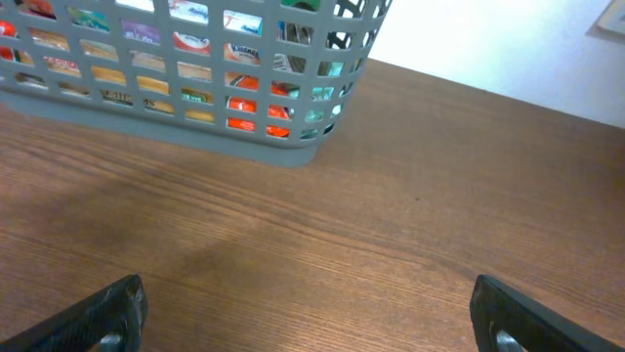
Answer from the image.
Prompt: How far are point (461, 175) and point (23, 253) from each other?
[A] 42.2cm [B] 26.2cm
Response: [A]

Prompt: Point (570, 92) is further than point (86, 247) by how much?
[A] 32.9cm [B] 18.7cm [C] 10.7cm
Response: [A]

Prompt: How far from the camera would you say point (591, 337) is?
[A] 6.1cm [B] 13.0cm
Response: [A]

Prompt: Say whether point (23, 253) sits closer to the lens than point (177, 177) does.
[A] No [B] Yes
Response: [B]

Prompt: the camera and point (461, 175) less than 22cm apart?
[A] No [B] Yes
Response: [A]

